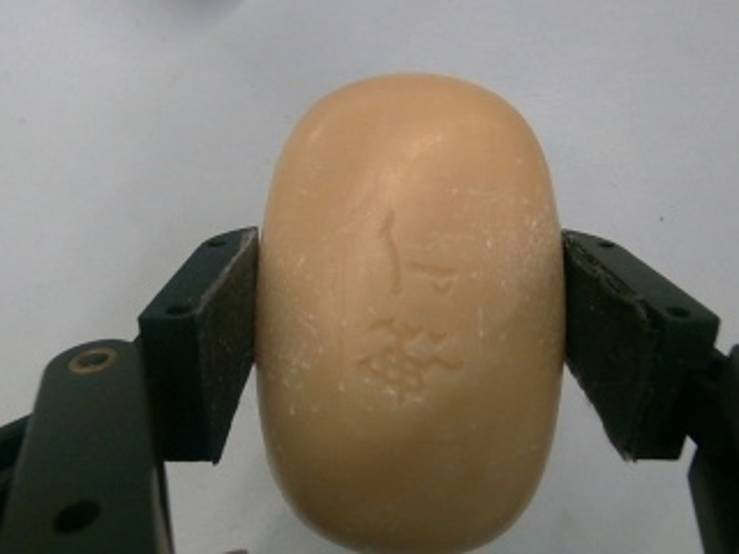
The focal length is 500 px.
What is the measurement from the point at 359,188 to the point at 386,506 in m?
0.052

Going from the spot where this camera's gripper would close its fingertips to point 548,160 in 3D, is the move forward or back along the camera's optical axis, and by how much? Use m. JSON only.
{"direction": "forward", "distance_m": 0.078}

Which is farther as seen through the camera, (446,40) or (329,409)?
(446,40)

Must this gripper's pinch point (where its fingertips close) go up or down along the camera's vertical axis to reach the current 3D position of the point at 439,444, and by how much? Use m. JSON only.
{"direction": "down", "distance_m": 0.031}

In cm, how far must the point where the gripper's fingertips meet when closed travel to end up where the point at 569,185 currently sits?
10.6

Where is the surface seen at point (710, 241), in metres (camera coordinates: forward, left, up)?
(0.176, -0.122, 0.013)

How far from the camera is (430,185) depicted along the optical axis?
8.0cm

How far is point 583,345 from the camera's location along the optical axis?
0.089 metres

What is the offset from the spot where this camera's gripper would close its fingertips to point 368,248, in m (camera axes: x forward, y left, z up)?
(-0.029, 0.006, 0.000)

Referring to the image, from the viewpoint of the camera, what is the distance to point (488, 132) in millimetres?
85

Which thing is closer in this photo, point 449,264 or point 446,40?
point 449,264

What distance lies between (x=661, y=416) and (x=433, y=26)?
17.4cm

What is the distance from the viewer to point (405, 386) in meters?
0.078

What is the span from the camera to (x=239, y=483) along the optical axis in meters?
0.170

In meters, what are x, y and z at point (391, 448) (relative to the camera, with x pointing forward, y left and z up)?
(0.078, -0.003, -0.027)

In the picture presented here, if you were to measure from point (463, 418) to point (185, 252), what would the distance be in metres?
0.139

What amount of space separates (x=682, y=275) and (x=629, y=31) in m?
0.098

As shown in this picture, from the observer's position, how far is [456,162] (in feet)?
0.267

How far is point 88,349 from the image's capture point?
74 millimetres

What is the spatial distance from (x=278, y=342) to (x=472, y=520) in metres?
0.044

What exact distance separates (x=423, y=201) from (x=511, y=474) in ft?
0.155

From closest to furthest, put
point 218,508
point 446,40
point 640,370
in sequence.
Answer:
point 640,370 → point 218,508 → point 446,40

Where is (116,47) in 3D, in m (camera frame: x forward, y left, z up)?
(0.205, 0.103, 0.094)

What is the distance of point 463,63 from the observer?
0.195 meters

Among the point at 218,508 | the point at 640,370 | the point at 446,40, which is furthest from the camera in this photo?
the point at 446,40

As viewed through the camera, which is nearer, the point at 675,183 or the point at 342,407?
the point at 342,407

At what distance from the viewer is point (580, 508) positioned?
6.36 inches
